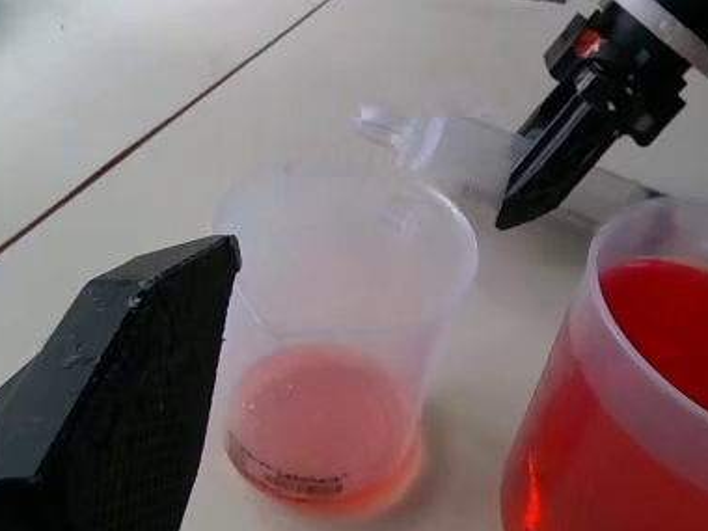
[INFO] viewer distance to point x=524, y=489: 21 centimeters.
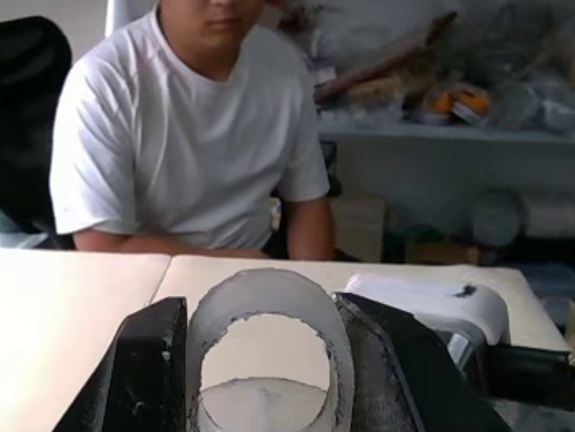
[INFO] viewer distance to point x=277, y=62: 101 centimeters.
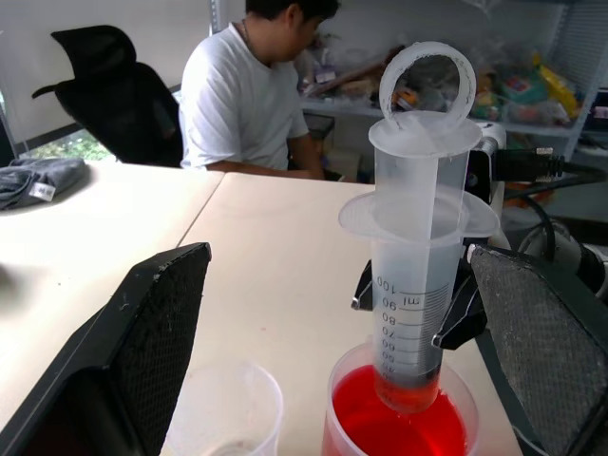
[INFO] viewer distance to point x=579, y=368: 6 centimeters.
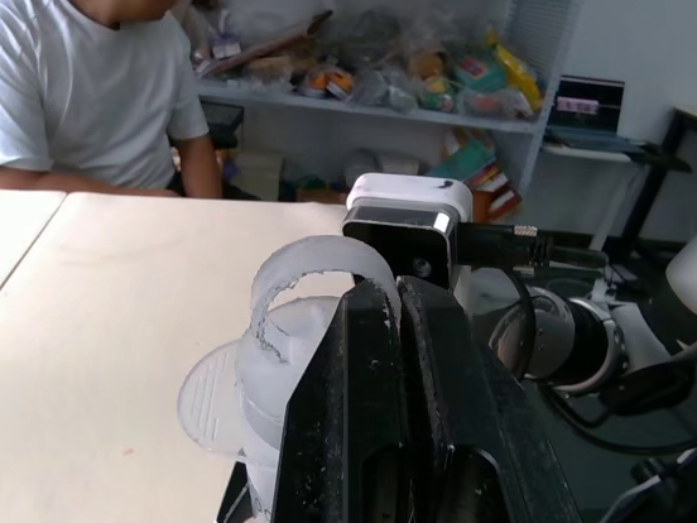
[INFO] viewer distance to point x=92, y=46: 80 centimeters.
